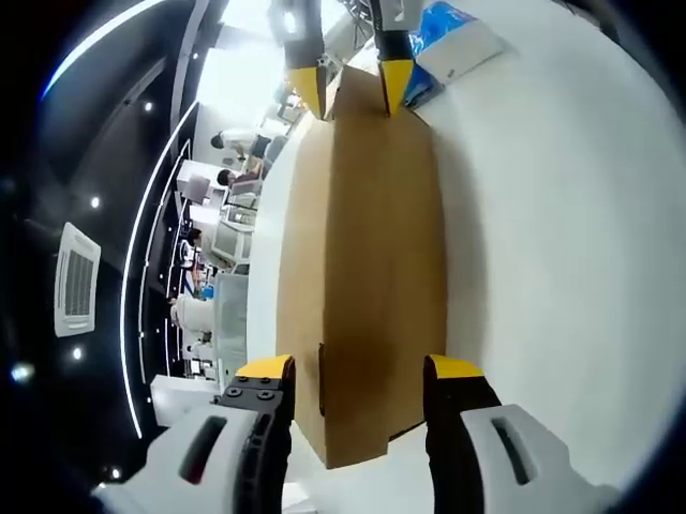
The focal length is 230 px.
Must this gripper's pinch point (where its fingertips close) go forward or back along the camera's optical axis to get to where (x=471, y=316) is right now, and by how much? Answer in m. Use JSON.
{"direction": "forward", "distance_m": 0.033}

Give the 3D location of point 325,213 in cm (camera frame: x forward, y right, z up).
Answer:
(11.6, -1.5, 2.5)

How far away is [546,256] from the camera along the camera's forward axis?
0.378 ft

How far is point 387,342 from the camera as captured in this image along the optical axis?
11.8 cm

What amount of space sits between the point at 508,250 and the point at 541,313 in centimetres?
5.4

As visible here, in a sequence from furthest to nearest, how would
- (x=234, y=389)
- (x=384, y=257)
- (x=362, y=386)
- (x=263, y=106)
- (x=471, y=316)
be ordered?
(x=263, y=106) → (x=471, y=316) → (x=384, y=257) → (x=362, y=386) → (x=234, y=389)

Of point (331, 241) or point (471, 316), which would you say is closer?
point (331, 241)

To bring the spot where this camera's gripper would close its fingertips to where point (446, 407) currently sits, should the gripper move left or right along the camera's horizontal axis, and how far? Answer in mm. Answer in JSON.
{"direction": "right", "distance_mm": 35}

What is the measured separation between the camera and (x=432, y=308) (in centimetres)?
15.5

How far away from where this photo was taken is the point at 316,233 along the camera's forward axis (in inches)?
4.82

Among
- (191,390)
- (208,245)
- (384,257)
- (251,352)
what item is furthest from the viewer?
(191,390)

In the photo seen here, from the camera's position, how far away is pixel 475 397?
0.063 m

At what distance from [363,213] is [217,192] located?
3737mm

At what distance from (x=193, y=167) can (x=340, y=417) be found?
5.433m

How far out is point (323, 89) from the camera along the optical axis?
12.6cm

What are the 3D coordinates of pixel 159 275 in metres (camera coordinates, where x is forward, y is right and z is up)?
(3.549, -4.220, -0.332)

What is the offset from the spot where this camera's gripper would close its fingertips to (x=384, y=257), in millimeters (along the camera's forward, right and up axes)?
(6, 20, 52)

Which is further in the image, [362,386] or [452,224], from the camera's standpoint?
[452,224]

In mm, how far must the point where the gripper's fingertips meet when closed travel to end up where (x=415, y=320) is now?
46

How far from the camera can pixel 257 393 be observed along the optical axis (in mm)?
70

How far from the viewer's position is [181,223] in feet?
12.401

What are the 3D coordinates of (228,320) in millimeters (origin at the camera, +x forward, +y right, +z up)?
(1235, -785, -379)

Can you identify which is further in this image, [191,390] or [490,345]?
[191,390]

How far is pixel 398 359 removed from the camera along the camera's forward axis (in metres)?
0.121

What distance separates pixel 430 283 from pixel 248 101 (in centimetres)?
457.2

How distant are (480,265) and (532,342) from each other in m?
0.074

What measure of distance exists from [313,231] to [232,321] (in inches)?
55.24
